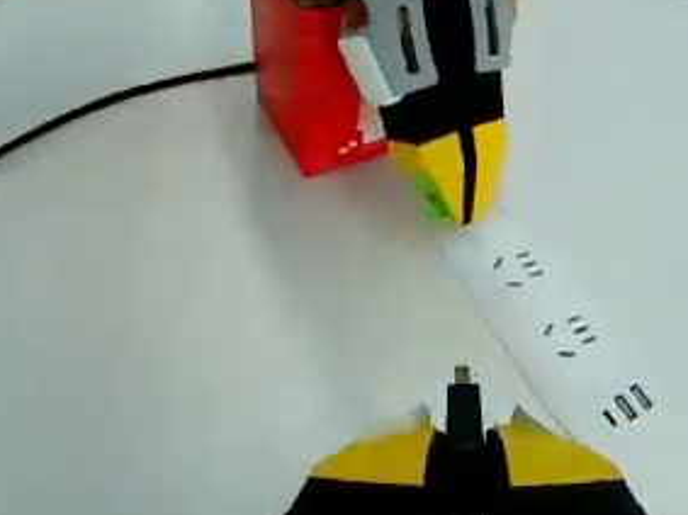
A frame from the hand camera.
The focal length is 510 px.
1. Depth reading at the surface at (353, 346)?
Approximately 21.4cm.
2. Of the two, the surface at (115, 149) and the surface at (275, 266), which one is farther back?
The surface at (115, 149).
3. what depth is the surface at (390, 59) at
Approximately 18.3cm.
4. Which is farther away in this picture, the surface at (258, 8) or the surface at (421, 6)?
The surface at (258, 8).
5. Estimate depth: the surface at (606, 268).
Approximately 24.2cm.
